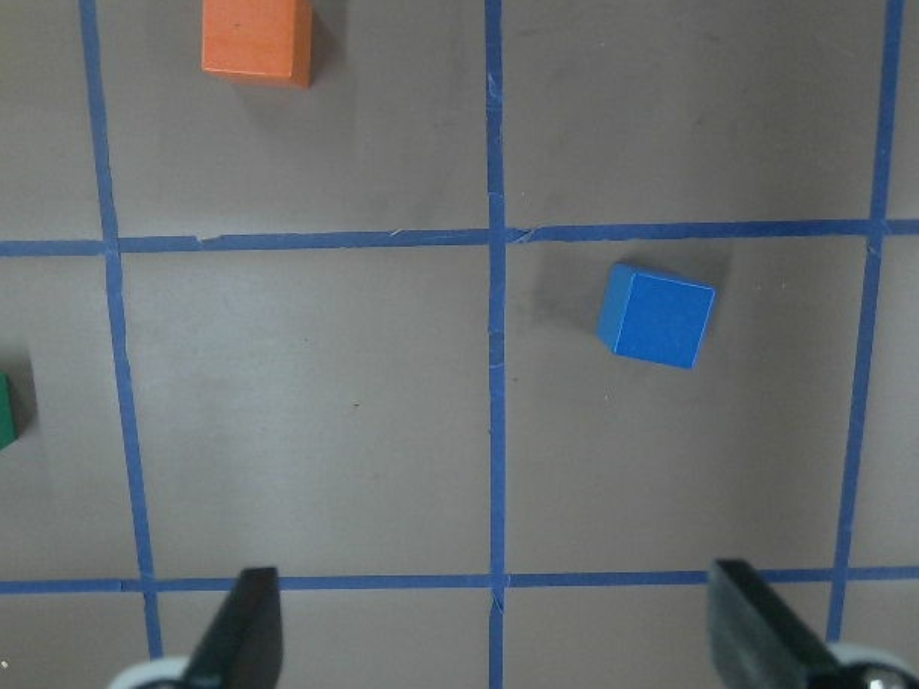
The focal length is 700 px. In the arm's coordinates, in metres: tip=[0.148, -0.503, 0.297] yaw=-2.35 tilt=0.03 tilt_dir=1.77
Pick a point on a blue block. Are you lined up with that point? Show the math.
Blue block: pixel (654, 314)
Going straight down, the gripper lands at: (464, 353)
Error right in the picture ≈ 0.108 m
Error up in the picture ≈ 0.030 m
Picture right, in the arm's axes = (cos(yaw), sin(yaw)) = (cos(-2.35), sin(-2.35)) = (-0.703, -0.711)
Picture up, in the arm's axes = (-sin(yaw), cos(yaw)) = (0.711, -0.703)
Move = error right × picture right + error up × picture up = 0.108 × (-0.703, -0.711) + 0.030 × (0.711, -0.703) = (-0.055, -0.098) m
New position = tip + move = (0.148, -0.503) + (-0.055, -0.098) = (0.093, -0.601) m
Length of the move = √((-0.055)² + (-0.098)²) = 0.112 m
Lined up (within 0.02 m)? 0.112 ≥ 0.02, so no
